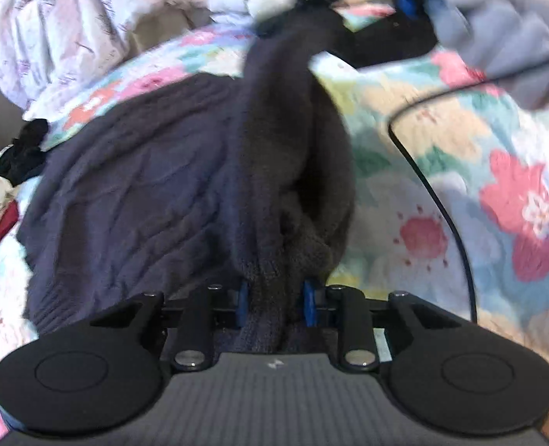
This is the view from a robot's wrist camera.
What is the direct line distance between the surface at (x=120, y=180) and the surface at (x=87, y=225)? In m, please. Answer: Approximately 0.053 m.
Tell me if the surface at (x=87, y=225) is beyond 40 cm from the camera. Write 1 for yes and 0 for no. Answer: 0
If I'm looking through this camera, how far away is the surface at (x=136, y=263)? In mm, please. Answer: 195 mm from the camera.
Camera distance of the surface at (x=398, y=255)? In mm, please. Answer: That's 211 mm.
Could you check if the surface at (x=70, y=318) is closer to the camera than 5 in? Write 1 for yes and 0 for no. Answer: 0
